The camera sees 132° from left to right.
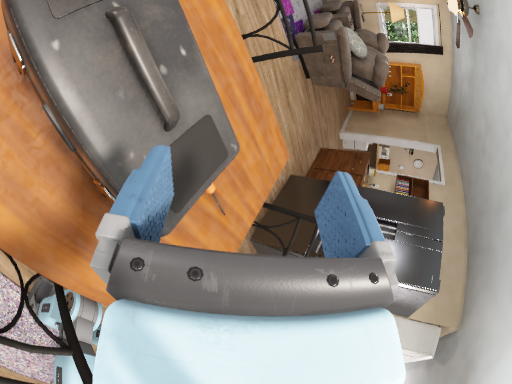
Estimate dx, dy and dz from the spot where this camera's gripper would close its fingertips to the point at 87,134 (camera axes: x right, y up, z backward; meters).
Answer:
(-0.164, 0.051, -0.039)

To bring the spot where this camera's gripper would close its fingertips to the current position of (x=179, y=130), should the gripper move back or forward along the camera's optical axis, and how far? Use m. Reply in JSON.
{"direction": "forward", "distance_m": 0.134}

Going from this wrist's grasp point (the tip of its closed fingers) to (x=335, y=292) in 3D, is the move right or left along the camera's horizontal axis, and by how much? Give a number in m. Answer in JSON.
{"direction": "right", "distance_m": 0.028}

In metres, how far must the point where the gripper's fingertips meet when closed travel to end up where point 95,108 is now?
0.180

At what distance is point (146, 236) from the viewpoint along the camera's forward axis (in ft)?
0.284

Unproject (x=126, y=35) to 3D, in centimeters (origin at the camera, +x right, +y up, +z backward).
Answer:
(-13.1, 15.8, -15.8)

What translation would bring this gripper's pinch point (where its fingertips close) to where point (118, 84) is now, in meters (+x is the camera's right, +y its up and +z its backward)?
(-0.142, 0.108, -0.053)

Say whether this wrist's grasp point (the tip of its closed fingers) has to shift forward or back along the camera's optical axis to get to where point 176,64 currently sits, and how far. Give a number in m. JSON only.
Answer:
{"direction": "forward", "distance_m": 0.104}

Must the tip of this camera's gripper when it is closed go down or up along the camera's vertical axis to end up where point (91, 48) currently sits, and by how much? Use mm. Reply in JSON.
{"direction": "up", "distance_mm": 138}

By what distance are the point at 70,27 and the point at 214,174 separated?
27.8 cm

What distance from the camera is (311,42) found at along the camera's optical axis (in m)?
2.045

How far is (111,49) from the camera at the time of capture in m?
0.164

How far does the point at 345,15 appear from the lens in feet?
6.970

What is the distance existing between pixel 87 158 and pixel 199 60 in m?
0.192

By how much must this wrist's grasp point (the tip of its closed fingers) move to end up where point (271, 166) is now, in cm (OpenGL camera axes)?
(6.0, 8.8, -68.0)

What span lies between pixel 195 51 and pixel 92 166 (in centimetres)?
19.7

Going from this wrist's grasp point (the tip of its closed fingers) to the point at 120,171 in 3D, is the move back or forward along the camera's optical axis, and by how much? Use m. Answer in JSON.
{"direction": "forward", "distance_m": 0.079}

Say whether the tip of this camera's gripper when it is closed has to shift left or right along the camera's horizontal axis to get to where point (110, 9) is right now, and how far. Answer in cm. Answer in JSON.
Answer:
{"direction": "left", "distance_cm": 14.9}

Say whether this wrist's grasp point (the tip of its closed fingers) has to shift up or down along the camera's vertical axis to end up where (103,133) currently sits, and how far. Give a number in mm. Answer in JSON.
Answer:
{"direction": "up", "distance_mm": 54}

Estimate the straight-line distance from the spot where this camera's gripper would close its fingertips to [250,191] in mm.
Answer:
600
